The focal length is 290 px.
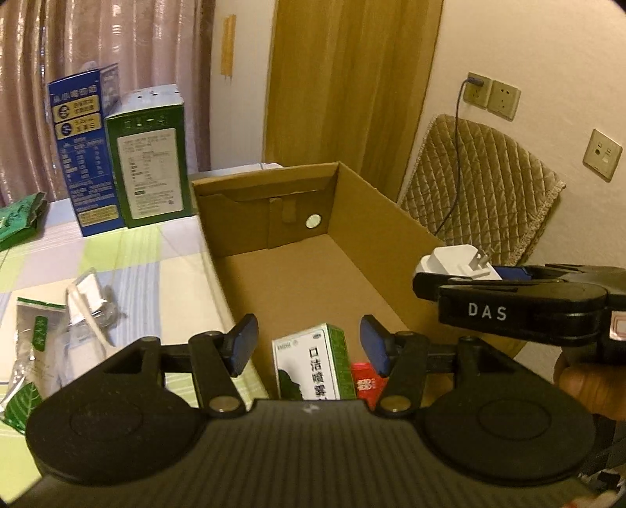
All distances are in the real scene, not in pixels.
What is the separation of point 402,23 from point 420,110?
11.51 inches

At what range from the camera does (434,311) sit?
30.1cm

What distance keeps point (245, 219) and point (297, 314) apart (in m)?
0.145

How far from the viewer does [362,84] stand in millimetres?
657

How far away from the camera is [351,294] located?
0.390m

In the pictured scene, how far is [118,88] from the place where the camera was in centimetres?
42.3

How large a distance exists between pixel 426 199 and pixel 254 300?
62.0cm

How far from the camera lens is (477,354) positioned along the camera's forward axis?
3.26 inches

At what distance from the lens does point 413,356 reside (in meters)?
0.084

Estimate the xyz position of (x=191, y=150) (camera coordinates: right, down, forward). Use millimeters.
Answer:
(-588, -489, 1291)

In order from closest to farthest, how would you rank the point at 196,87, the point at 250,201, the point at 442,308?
the point at 442,308, the point at 250,201, the point at 196,87

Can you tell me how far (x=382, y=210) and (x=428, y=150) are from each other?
1.703ft

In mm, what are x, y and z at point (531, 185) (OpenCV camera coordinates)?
(485, -143, 499)

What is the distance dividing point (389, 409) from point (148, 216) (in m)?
0.494

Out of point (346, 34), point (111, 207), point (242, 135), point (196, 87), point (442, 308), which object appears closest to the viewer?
point (442, 308)

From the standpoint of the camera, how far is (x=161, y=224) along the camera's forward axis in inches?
17.92

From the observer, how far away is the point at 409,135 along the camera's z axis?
842 mm

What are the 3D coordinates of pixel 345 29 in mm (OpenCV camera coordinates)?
(80, -517, 540)

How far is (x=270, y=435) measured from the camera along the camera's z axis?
0.166 feet

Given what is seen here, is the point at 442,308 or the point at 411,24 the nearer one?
the point at 442,308

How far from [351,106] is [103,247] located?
64.7cm

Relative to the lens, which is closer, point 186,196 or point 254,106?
point 186,196

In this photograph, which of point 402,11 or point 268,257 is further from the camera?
point 402,11
